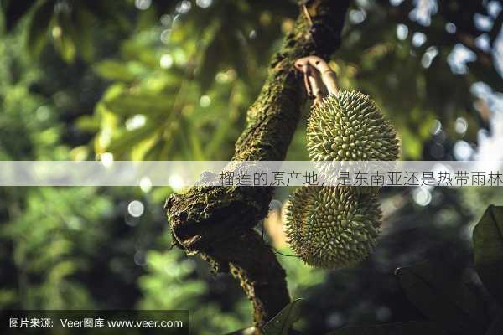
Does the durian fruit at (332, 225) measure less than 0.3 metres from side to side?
yes
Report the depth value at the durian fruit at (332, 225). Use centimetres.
I'd estimate 128.4 centimetres.
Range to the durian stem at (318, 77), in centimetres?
It's 131.7 centimetres away.
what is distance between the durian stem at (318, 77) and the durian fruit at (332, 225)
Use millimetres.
My estimate is 241 millimetres.
